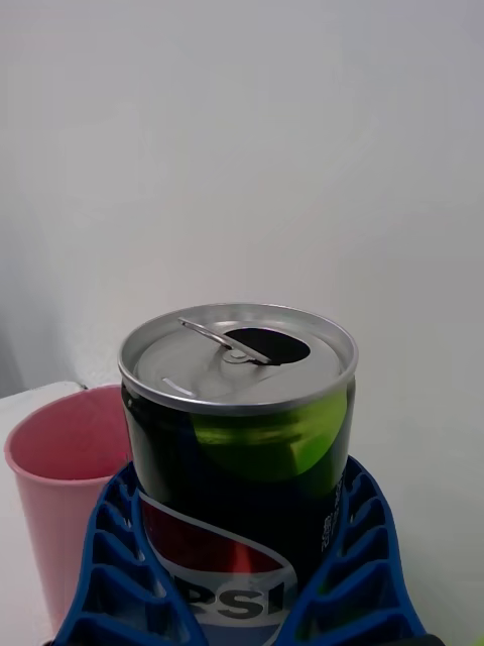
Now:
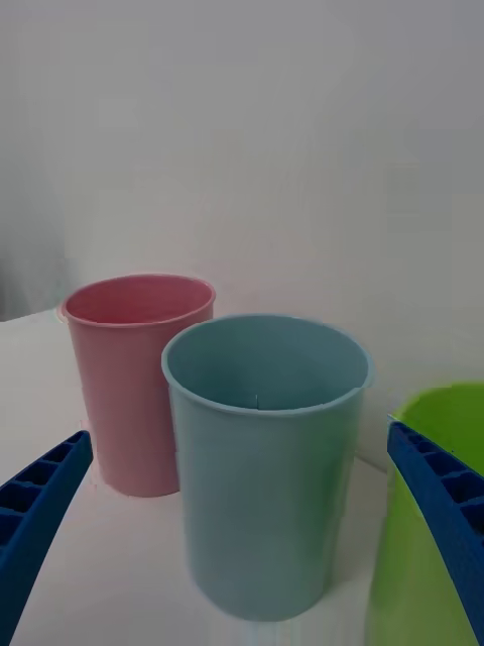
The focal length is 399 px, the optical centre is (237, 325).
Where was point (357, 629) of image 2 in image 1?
out of view
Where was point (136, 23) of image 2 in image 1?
[121, 110]
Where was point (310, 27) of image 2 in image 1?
[301, 121]
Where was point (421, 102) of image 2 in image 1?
[437, 209]
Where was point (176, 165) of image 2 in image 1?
[162, 253]
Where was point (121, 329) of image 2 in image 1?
[72, 486]
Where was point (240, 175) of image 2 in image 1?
[229, 270]
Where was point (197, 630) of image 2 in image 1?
out of view
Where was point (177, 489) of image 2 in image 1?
out of view
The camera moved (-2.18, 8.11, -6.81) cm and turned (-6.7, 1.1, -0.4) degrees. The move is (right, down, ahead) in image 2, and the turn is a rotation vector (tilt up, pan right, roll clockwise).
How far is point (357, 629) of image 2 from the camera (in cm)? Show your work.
Match in image 1: out of view, so can't triangulate
Depth by eye ≈ 33.2 cm
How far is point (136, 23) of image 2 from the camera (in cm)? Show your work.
Match in image 1: (121, 110)
Lens distortion: too large to triangulate
Depth by eye ≈ 57.7 cm
